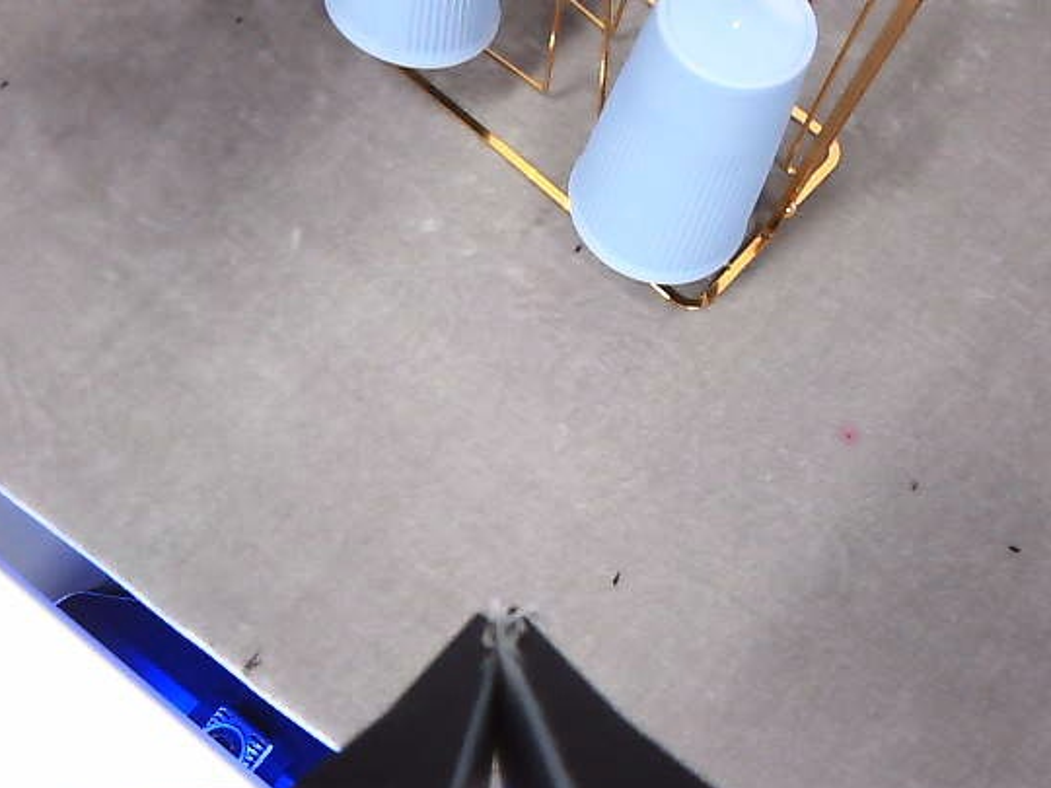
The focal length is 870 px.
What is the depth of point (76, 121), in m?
0.438
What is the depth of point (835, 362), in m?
0.430
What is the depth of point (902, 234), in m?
0.450
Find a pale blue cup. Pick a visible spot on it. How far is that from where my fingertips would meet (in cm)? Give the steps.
Where the fingertips would meet: pixel (515, 674), depth: about 12.3 cm
Pale blue cup: pixel (672, 170), depth: about 33.2 cm
Ahead = object depth - fingertip depth = 33.2 - 12.3 = 20.9 cm
Right of the fingertips: about 6.1 cm
Down from the fingertips: about -14.1 cm
Distance = sqrt(ahead^2 + right^2 + down^2) = sqrt(20.9^2 + 6.1^2 + (-14.1)^2) = 25.9 cm
